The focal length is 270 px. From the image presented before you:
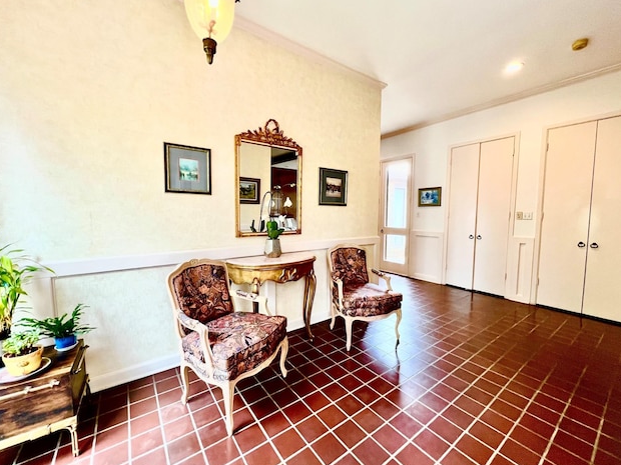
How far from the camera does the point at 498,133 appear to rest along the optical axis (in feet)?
12.8

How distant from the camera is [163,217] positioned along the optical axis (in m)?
2.08

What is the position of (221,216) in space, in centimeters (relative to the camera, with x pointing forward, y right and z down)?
(236, -78, -14)

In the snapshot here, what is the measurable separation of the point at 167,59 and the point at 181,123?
0.47 meters

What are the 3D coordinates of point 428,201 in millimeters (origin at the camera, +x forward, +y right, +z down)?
(4848, 2161, -571)

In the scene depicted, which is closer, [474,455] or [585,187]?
[474,455]

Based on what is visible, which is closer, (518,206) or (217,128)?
(217,128)

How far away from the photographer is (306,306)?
2.70 m

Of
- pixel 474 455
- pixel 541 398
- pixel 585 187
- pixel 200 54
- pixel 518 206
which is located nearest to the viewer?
pixel 474 455

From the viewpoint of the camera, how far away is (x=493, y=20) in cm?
227

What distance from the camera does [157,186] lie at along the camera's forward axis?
2043 mm

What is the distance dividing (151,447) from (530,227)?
4.65 metres

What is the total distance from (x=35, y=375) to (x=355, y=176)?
3.12 meters

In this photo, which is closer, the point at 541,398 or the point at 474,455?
the point at 474,455

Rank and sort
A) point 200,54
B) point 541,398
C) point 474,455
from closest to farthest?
point 474,455 → point 541,398 → point 200,54

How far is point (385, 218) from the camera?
5.68m

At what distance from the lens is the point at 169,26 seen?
203 centimetres

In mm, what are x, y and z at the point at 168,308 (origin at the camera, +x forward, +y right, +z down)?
(2164, -1140, 612)

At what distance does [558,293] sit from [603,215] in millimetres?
1081

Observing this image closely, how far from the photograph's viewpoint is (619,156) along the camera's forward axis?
9.65 ft

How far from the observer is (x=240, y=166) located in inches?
95.5

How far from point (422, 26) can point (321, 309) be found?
2.99m

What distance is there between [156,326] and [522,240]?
14.9 feet
